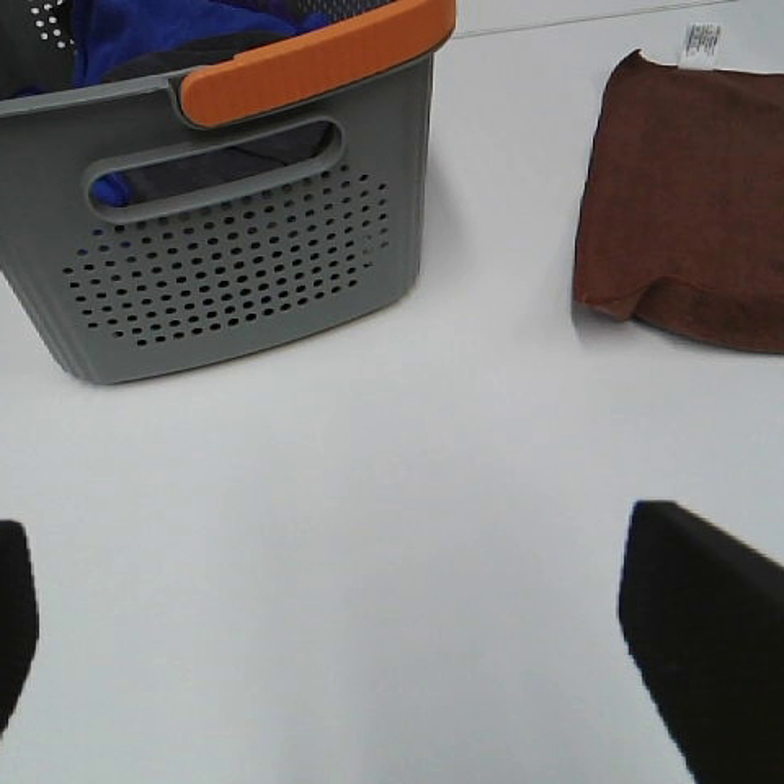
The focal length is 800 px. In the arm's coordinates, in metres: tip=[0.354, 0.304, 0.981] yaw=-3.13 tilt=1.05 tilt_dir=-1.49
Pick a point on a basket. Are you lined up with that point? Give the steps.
Basket: at (180, 281)
Going straight down, the gripper lands: below the picture
Offset right in the picture ≈ -0.089 m
Offset up in the picture ≈ 0.243 m
Picture right, in the arm's axes = (cos(yaw), sin(yaw)) = (cos(-3.13), sin(-3.13)) = (-1.000, -0.012)
Picture up, in the arm's axes = (-sin(yaw), cos(yaw)) = (0.012, -1.000)
Move = offset right × picture right + offset up × picture up = -0.089 × (-1.000, -0.012) + 0.243 × (0.012, -1.000) = (0.092, -0.242) m
Goal = tip + move = (0.354, 0.304) + (0.092, -0.242) = (0.446, 0.062) m
Distance to move = √(0.092² + (-0.242)²) = 0.259 m
Lined up (within 0.02 m)? 0.259 ≥ 0.02, so no
